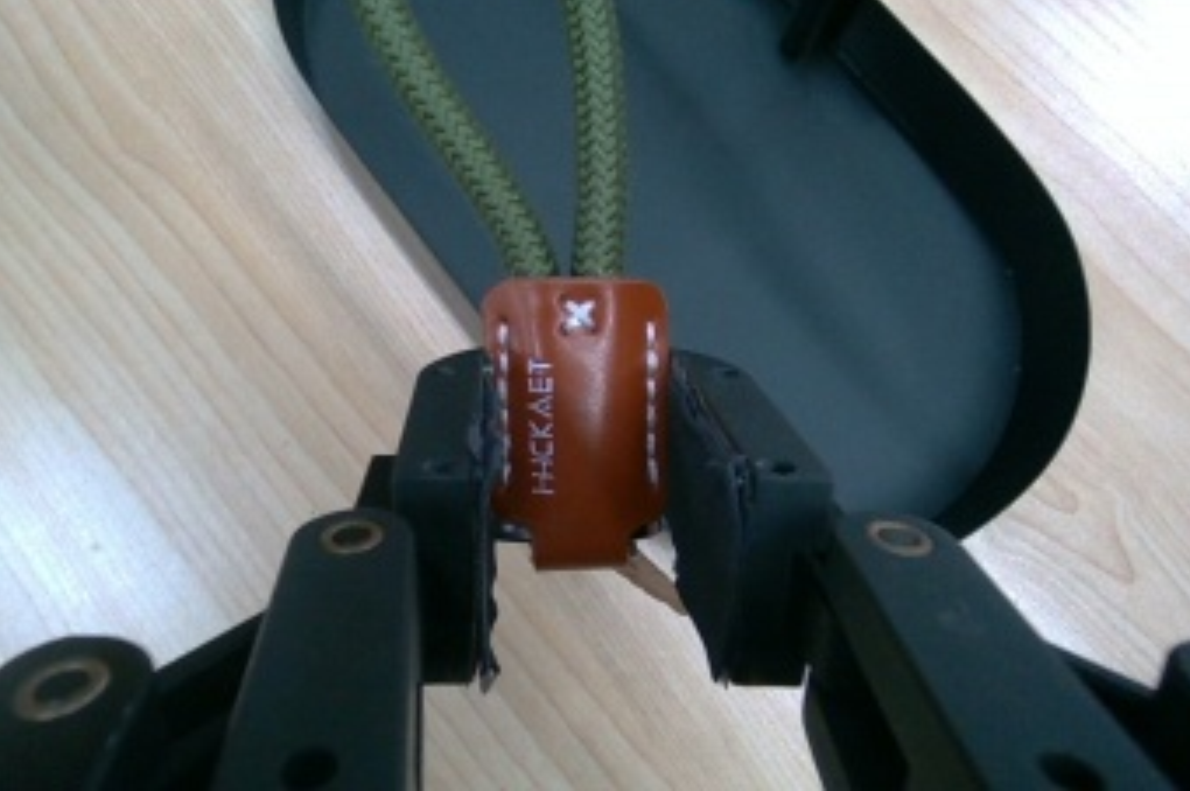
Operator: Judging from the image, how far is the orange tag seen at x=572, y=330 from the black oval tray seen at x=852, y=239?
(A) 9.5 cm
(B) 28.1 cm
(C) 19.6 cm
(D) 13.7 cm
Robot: (C)
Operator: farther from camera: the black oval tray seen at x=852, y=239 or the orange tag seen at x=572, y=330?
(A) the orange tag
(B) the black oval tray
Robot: (B)
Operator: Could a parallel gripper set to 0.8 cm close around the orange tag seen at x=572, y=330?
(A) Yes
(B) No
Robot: (B)
